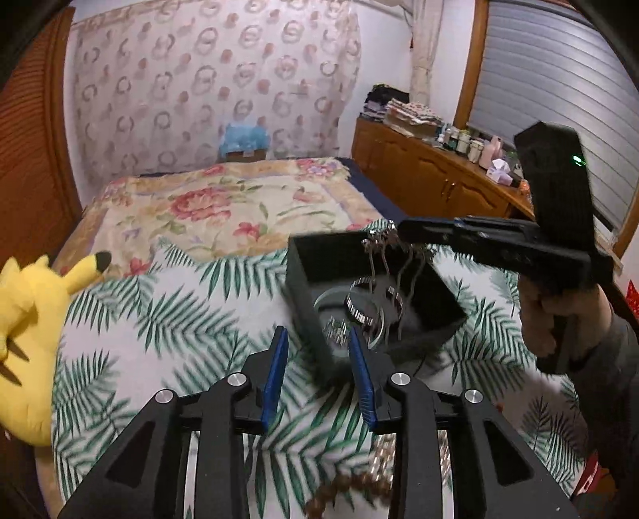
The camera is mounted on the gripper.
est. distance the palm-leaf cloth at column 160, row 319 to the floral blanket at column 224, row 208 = 30.3 inches
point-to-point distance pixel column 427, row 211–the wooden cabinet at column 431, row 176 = 9.3 inches
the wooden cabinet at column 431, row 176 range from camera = 53.0 inches
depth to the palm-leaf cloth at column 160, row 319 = 7.8 inches
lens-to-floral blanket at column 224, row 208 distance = 34.6 inches
